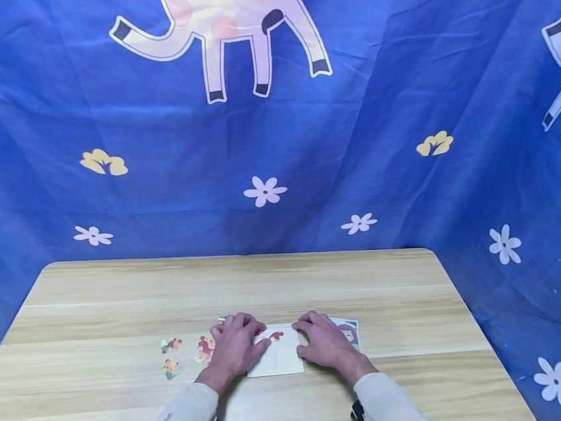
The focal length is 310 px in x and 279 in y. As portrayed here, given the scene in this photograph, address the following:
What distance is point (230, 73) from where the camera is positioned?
1.453ft

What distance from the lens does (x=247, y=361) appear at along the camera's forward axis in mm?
549

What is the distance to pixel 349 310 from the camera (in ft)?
2.32

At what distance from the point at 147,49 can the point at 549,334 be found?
0.79 meters

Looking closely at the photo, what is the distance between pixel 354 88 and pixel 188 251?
0.54m

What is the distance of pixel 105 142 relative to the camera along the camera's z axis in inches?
19.18

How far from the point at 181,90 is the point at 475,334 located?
803 mm

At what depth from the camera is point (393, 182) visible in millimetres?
681

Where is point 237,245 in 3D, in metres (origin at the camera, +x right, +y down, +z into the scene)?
(-0.108, 0.098, 0.772)

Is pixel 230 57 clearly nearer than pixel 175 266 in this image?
Yes

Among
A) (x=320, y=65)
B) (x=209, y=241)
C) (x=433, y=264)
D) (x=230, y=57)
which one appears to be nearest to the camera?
(x=230, y=57)

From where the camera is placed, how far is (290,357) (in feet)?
2.02

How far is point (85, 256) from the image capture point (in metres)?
0.72

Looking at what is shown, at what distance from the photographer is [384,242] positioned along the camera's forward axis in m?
0.83

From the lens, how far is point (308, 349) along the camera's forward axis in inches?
22.39

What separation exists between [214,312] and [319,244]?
1.059 ft

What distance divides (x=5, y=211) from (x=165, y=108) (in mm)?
382

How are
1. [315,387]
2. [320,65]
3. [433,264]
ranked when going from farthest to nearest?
[433,264]
[315,387]
[320,65]

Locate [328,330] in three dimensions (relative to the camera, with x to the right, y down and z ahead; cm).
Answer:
(9.1, 25.3, 58.2)

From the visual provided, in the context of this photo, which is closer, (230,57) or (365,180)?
(230,57)

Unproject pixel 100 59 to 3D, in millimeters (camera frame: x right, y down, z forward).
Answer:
(-227, -211, 393)

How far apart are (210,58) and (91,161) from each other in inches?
10.85
